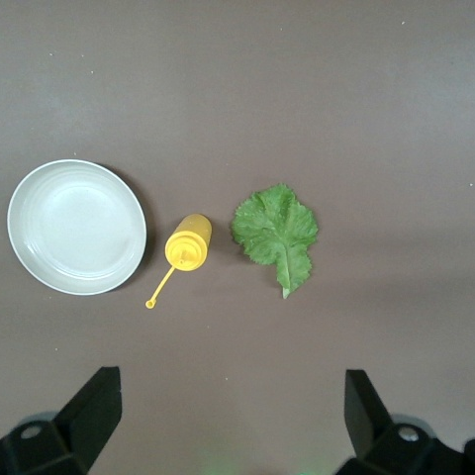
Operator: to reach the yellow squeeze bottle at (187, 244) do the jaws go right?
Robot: no
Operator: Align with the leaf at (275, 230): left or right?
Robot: right
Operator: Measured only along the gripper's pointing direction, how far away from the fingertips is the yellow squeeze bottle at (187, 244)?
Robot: 271 millimeters
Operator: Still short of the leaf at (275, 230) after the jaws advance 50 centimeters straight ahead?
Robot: no
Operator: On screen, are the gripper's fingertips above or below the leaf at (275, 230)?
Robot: below
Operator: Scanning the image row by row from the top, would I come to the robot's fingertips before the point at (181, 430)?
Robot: yes
